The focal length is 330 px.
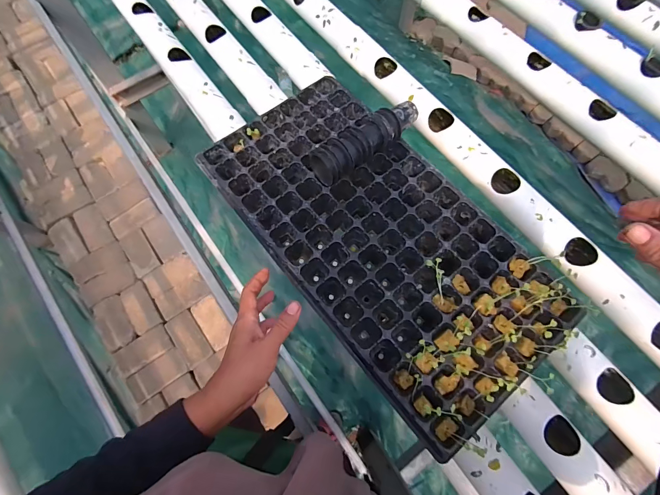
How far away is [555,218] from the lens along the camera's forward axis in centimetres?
50.7

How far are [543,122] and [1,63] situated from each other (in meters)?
2.907

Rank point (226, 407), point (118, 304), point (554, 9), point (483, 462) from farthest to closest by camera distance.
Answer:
1. point (118, 304)
2. point (554, 9)
3. point (483, 462)
4. point (226, 407)

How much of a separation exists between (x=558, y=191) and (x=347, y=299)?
157.7 cm

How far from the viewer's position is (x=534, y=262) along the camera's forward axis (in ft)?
1.455

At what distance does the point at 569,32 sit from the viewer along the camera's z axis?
0.683 m

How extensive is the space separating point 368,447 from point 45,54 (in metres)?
2.636

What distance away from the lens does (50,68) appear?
5.990 feet

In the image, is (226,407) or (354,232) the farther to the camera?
(354,232)

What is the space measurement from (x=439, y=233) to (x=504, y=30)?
0.476 metres

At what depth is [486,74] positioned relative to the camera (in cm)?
178.9

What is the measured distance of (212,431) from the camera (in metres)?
0.302

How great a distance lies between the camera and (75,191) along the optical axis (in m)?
1.518

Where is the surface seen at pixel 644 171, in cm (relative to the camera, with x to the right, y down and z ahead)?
(54.1, -13.1, 56.8)

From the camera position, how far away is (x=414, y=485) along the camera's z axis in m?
1.171

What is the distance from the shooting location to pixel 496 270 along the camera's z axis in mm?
443

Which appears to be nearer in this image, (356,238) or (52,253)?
(356,238)

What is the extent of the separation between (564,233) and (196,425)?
549 mm

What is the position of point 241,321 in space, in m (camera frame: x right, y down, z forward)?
(-0.092, 0.076, 0.342)

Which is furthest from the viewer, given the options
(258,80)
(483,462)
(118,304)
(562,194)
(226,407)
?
(562,194)

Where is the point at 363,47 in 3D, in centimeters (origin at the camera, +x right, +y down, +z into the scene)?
(6.4, -38.7, 63.9)

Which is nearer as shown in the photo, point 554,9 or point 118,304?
point 554,9

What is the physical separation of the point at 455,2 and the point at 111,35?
217.4 centimetres
